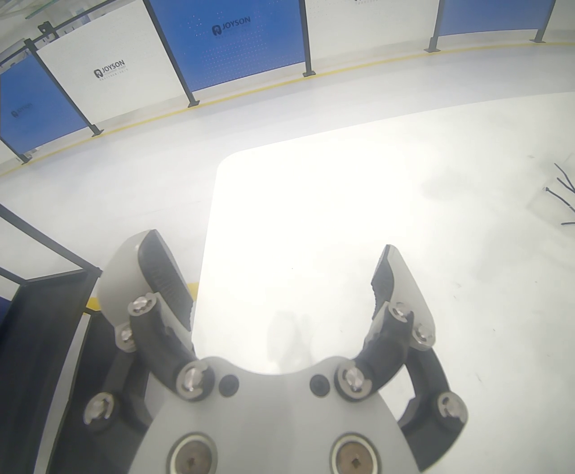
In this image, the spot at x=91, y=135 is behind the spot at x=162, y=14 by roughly 94 cm.
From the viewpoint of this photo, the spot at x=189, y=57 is 228 cm away.
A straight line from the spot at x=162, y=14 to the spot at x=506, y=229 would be 310 cm long.
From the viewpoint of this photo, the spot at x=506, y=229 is 24 cm away.
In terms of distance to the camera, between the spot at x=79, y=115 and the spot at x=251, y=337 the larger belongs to the spot at x=79, y=115.
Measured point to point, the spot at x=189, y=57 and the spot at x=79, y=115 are 170 cm apart.
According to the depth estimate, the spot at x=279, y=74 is 250 cm from the camera.
